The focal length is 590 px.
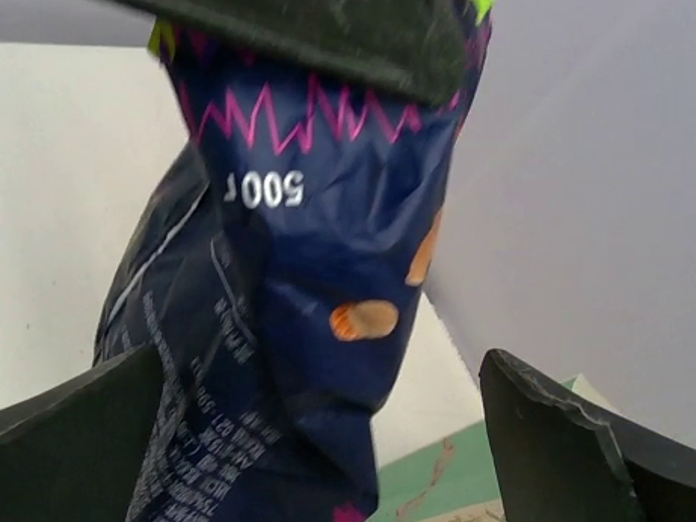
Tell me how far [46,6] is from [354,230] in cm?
72.3

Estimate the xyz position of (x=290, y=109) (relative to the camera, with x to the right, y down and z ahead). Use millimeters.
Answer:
(-11, -28, 112)

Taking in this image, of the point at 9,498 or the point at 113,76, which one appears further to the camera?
the point at 113,76

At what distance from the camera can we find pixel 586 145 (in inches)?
21.61

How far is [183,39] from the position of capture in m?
0.109

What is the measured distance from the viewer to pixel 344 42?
10.9 cm

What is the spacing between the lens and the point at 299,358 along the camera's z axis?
0.123 meters

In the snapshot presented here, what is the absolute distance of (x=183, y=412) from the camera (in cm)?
14.4

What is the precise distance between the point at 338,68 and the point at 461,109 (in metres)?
0.033

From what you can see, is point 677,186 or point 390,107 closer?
point 390,107

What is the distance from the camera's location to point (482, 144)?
645mm

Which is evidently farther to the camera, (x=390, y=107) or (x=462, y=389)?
(x=462, y=389)

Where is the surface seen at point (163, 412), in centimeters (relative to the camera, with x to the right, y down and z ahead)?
(-4.7, 3.9, 14.8)

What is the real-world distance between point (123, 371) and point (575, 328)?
0.541m

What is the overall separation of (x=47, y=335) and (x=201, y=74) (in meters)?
0.473

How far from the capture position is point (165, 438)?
0.480ft

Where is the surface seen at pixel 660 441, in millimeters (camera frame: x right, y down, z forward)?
(47, 27, 87)

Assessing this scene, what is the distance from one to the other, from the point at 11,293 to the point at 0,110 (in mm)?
214

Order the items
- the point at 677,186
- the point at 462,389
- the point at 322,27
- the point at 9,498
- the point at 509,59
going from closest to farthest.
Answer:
the point at 9,498, the point at 322,27, the point at 677,186, the point at 509,59, the point at 462,389

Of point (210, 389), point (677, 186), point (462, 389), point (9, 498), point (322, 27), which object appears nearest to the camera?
point (9, 498)

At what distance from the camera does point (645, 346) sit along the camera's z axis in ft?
1.742

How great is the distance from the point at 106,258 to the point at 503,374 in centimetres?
51.8

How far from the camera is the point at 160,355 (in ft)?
0.502
